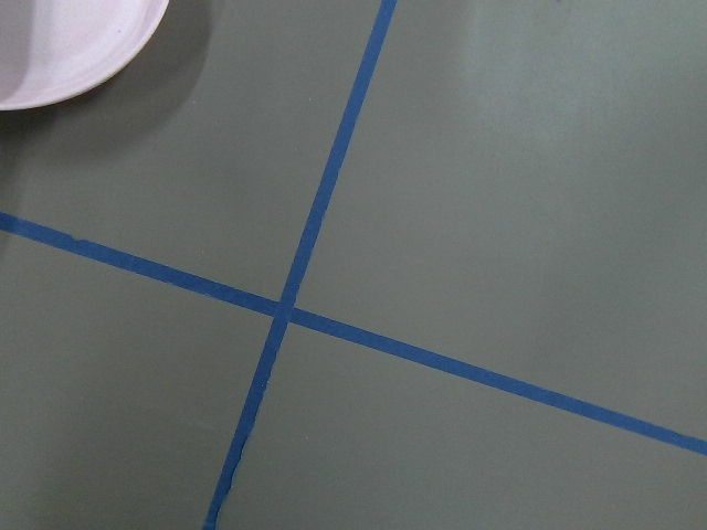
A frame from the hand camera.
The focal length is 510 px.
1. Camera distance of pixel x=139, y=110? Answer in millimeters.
Roughly 324 mm
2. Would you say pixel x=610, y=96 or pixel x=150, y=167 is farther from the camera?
Pixel x=610, y=96
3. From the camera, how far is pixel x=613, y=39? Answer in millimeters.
Roughly 387 mm
